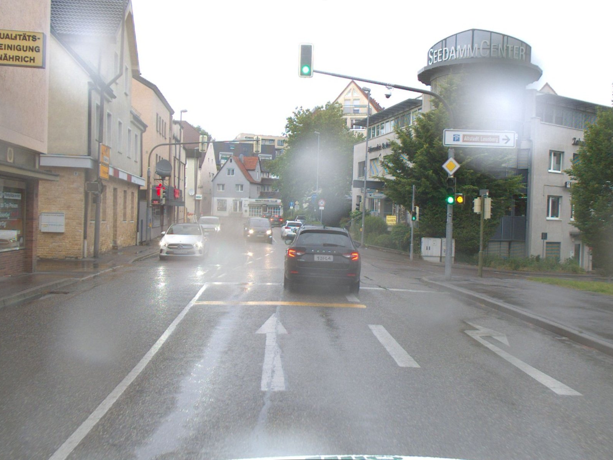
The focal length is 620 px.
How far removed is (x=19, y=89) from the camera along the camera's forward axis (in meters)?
15.1

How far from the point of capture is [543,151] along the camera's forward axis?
44225 mm

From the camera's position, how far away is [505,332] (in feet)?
31.2

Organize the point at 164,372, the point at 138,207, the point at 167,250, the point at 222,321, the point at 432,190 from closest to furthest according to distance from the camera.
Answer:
the point at 164,372
the point at 222,321
the point at 167,250
the point at 138,207
the point at 432,190

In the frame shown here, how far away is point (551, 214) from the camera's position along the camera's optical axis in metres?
44.0

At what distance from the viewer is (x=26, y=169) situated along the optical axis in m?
15.0

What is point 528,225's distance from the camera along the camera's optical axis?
44174 millimetres

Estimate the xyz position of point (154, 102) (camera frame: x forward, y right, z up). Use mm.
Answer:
(41324, -10116, 8056)

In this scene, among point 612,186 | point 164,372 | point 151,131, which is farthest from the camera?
point 151,131

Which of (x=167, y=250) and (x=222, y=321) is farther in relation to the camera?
(x=167, y=250)

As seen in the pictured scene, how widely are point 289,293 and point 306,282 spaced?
0.44 meters

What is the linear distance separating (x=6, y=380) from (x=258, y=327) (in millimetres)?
3815

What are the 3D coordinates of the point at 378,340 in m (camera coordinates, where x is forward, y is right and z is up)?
(8.44, 0.98, -1.43)

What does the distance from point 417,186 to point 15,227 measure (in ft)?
84.8

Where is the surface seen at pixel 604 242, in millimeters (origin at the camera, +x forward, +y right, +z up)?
(25171, 12271, -506)

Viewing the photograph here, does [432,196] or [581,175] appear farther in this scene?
[432,196]

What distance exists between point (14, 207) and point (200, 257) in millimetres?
10172

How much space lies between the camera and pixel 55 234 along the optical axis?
895 inches

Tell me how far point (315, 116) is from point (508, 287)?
58594mm

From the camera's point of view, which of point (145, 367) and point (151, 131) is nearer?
point (145, 367)

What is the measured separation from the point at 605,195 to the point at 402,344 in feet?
66.8

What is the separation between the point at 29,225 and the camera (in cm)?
1717

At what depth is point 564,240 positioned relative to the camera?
45.0 metres
